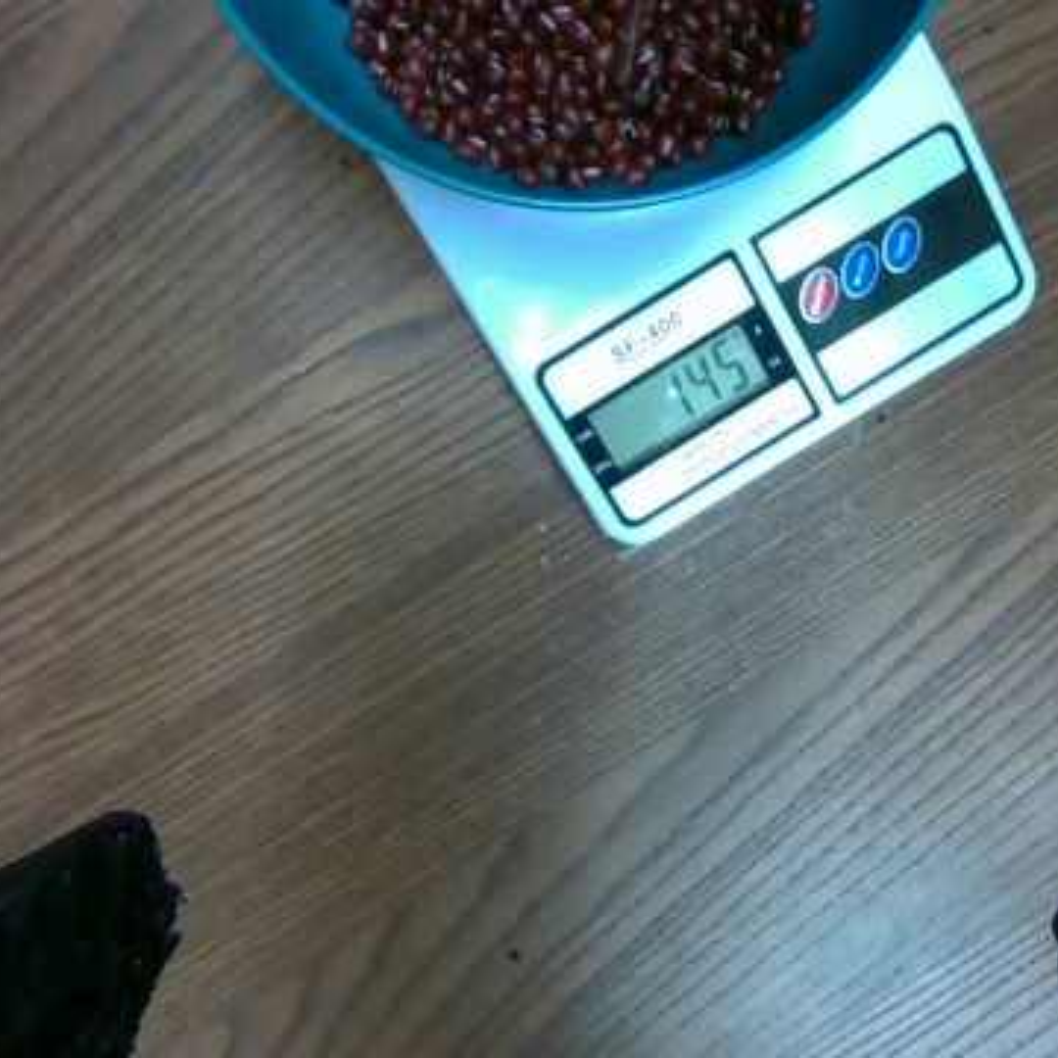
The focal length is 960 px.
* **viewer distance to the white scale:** 27.9 centimeters
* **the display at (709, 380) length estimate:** 5.2 centimeters
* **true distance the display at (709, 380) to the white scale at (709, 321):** 1.7 centimeters
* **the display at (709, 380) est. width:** 2.1 centimeters
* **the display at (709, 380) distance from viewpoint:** 28.5 centimeters
